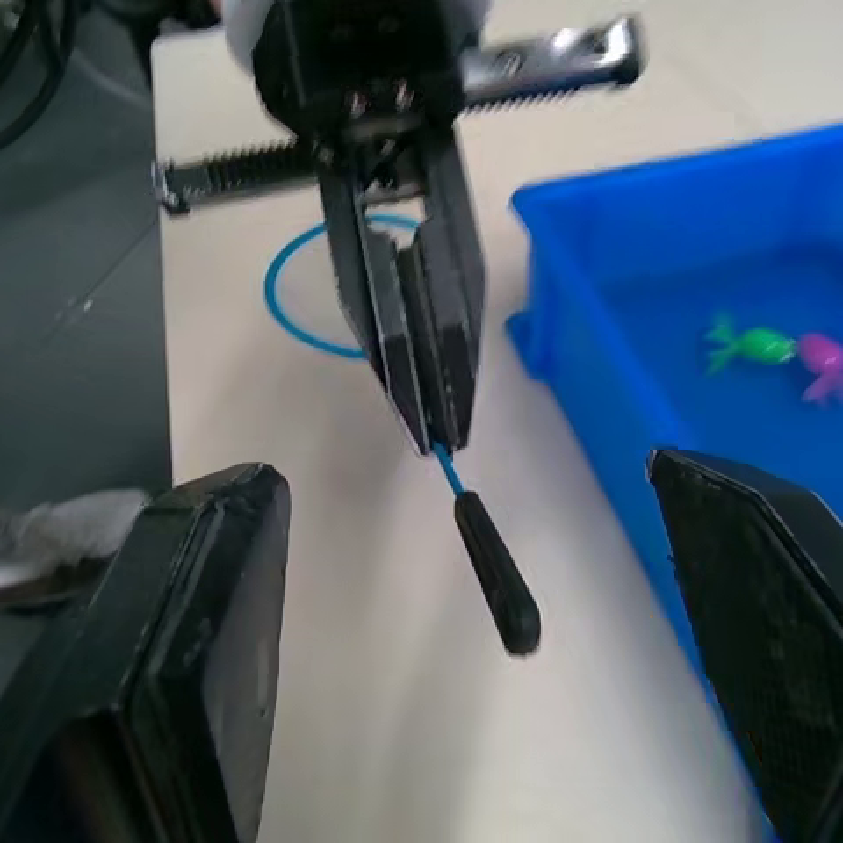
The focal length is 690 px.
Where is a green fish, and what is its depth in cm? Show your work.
Location: (766, 346)
Endpoints: (723, 344), (794, 341)
Size in pixels = √((794 - 723)² + (344 - 341)²) = 71 px
Physical size ≈ 3.0 cm
Depth = focal length × physical size / size in pixels = 690 × 3.0 / 71 = 29.2 cm
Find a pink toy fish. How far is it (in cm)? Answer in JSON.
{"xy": [824, 359], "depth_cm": 29.5}
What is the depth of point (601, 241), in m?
0.304
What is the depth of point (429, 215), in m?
0.158
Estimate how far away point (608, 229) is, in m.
0.300
